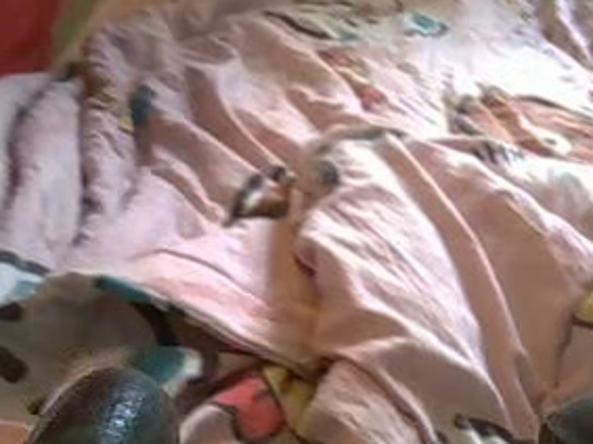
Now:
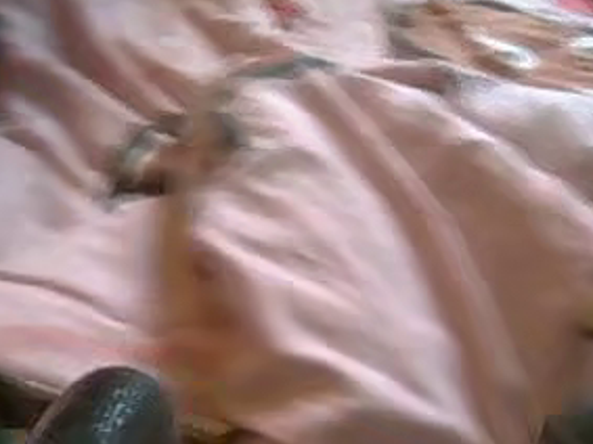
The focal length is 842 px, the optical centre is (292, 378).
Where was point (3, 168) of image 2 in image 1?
[155, 194]
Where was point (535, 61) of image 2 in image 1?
[571, 146]
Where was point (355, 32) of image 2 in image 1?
[424, 115]
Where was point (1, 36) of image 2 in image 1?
[149, 103]
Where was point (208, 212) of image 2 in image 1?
[309, 222]
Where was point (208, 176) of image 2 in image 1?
[308, 203]
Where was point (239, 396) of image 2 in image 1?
[326, 338]
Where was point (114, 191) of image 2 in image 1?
[230, 217]
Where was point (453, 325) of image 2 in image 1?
[477, 310]
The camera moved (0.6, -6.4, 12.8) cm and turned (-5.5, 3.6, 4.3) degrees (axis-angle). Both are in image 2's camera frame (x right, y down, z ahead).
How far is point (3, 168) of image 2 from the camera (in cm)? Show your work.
Same point in image 1: (155, 194)
Lens distortion: small
Corrected for the turn = (155, 194) rotated by (5.5, -3.6, -4.3) degrees = (79, 118)
Parallax in x = 79 - 3 = 76 px
Pixels from centre = 79 - 292 = -213 px
Depth = (focal length * move right - pixels from centre * move ahead) / parallax = (842 * 0.6 - (-213) * 12.8) / 76 = (505.2 - (-2726.4)) / 76 = 3231.6 / 76 = 42.5 cm
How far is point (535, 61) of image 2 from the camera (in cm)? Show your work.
Same point in image 1: (571, 146)
Lens distortion: small
Corrected for the turn = (571, 146) rotated by (5.5, -3.6, -4.3) degrees = (500, 43)
Parallax in x = 500 - 535 = -35 px
Pixels from centre = 500 - 292 = 208 px
Depth = (focal length * move right - pixels from centre * move ahead) / parallax = (842 * 0.6 - 208 * 12.8) / (-35) = (505.2 - 2662.4) / (-35) = -2157.2 / (-35) = 61.6 cm
